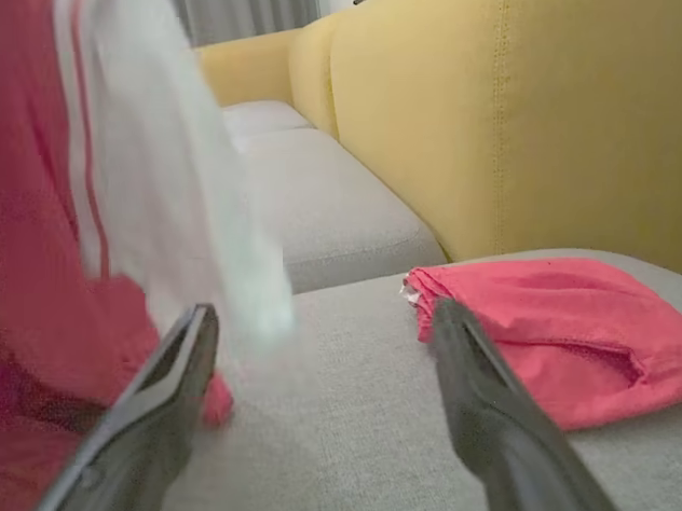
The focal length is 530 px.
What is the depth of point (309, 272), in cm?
66.5
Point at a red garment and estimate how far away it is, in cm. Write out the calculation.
Location: (612, 358)
Edges: (455, 265), (678, 403)
Apparent size = sqrt((678 - 455)^2 + (403 - 265)^2) = 262 px
Physical size: about 15.1 cm
Distance = focal length * physical size / apparent size = 530 * 15.1 / 262 = 30.5 cm
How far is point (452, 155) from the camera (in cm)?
67.1
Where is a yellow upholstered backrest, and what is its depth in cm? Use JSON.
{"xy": [530, 67], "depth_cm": 55.3}
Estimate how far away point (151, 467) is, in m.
0.076
